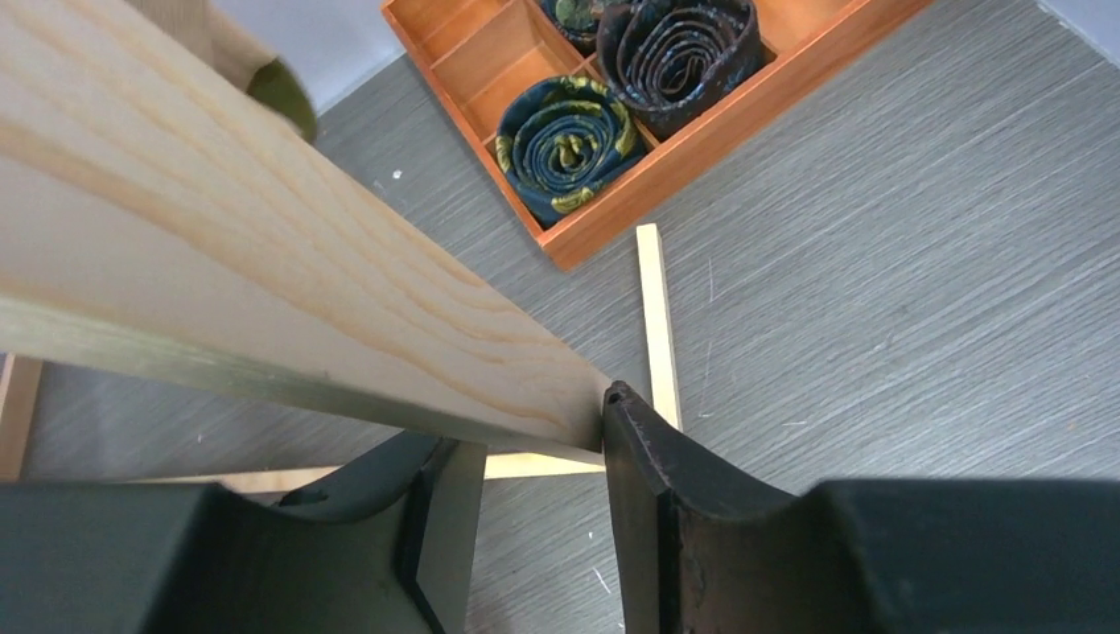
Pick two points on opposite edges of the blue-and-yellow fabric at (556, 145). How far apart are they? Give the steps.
Real span ≈ 7.9 cm
Opposite edges: (511, 182), (616, 98)
Span in pixels = sqrt((616 - 511)^2 + (182 - 98)^2) = 134 px
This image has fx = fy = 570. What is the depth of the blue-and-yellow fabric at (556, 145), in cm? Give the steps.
Depth = focal length * real span / span in pixels = 570 * 7.9 / 134 = 33.6 cm
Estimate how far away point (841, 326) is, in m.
0.313
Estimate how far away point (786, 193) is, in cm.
34.2
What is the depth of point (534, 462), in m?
0.352
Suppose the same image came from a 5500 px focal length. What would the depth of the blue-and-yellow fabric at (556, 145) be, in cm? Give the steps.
Depth = focal length * real span / span in pixels = 5500 * 7.9 / 134 = 324.3 cm
